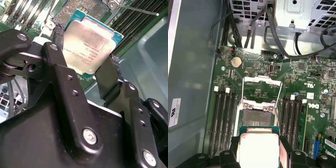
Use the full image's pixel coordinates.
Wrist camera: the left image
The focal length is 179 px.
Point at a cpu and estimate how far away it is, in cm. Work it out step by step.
Pixel: (90, 45)
Opposite edges: (64, 32), (106, 57)
Size in the image = sqrt((106 - 64)**2 + (57 - 32)**2) = 49 px
Actual size ~ 4.1 cm
Depth = focal length * actual size / size in the image = 179 * 4.1 / 49 = 15.0 cm
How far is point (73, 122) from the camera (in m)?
0.06
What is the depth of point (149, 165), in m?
0.07
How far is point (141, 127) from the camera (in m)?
0.08
